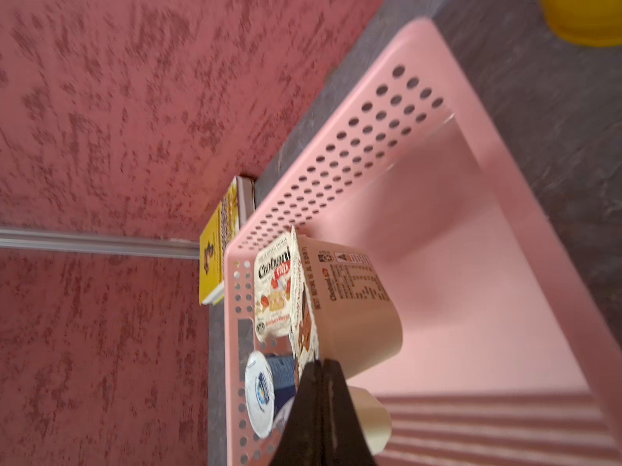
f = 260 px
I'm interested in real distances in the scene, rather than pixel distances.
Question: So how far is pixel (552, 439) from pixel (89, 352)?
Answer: 781 millimetres

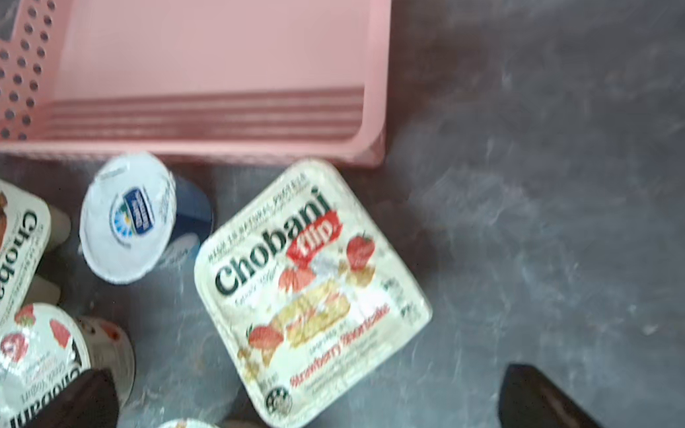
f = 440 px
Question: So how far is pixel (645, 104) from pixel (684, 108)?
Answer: 17 millimetres

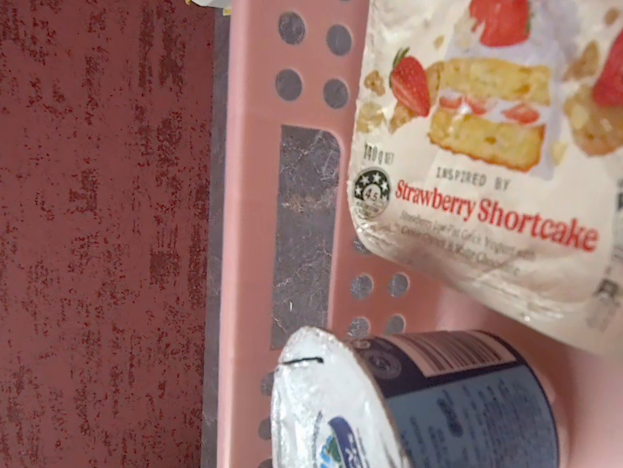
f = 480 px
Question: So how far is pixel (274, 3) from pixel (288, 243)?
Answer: 65 millimetres

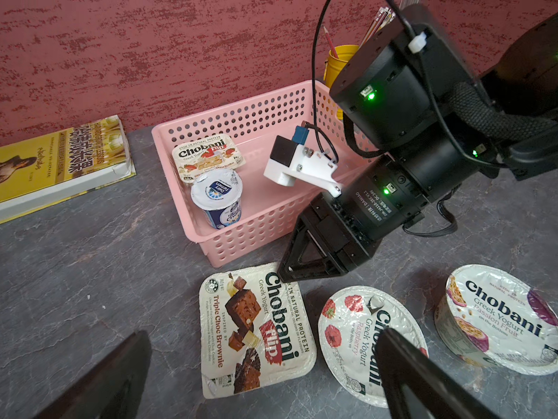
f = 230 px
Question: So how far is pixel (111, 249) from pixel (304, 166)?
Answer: 308 millimetres

